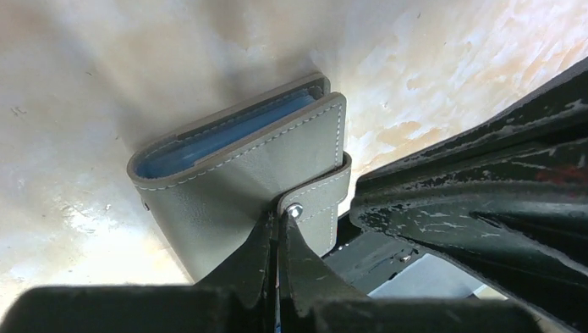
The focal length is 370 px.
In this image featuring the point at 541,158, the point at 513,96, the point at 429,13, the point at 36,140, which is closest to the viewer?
the point at 541,158

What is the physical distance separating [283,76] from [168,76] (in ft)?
0.130

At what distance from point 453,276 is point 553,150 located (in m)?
0.405

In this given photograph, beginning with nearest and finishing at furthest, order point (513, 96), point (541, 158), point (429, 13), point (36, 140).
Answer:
point (541, 158), point (36, 140), point (429, 13), point (513, 96)

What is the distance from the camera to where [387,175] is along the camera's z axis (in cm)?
9.9

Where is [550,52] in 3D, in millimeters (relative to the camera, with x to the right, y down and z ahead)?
(148, -66, 219)

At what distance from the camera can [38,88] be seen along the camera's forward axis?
3.44 inches

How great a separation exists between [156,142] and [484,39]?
154mm

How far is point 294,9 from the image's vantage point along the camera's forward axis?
0.111 metres

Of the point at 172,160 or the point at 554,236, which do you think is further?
the point at 172,160

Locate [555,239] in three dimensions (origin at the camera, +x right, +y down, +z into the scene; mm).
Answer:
(55, 15, 78)

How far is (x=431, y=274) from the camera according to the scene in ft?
1.289

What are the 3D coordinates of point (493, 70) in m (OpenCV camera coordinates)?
(0.105, -0.050, 0.199)

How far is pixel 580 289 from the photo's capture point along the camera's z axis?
0.090 m

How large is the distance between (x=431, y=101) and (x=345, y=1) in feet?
0.284

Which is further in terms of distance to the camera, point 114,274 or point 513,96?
point 513,96

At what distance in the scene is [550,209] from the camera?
2.78 inches

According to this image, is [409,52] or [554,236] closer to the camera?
[554,236]

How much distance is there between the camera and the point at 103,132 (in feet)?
0.342

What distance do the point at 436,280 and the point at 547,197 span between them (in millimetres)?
379

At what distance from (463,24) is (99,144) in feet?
0.491

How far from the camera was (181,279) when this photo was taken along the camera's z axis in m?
0.176

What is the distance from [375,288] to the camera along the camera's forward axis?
337mm
